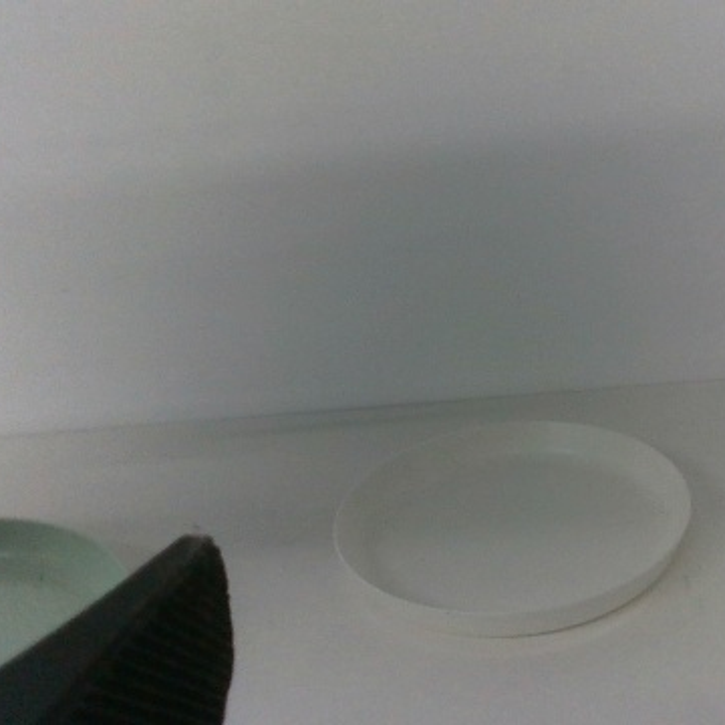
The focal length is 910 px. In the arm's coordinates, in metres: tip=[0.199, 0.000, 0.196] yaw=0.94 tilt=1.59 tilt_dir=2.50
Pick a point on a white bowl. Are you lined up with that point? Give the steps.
White bowl: pixel (514, 522)
Going straight down, the gripper lands: below the image
Offset right in the image ≈ 0.005 m
Offset up in the image ≈ 0.332 m
Image right, in the arm's axes = (cos(yaw), sin(yaw)) = (cos(0.94), sin(0.94)) = (0.590, 0.808)
Image up, in the arm's axes = (-sin(yaw), cos(yaw)) = (-0.808, 0.590)
Move = offset right * image right + offset up * image up = 0.005 * (0.590, 0.808) + 0.332 * (-0.808, 0.590) = (-0.265, 0.200) m
New position = tip + move = (0.199, 0.000) + (-0.265, 0.200) = (-0.066, 0.200) m
Length of the move = sqrt((-0.265)^2 + 0.200^2) = 0.332 m
Lined up (within 0.02 m)? 0.332 >= 0.02, so no
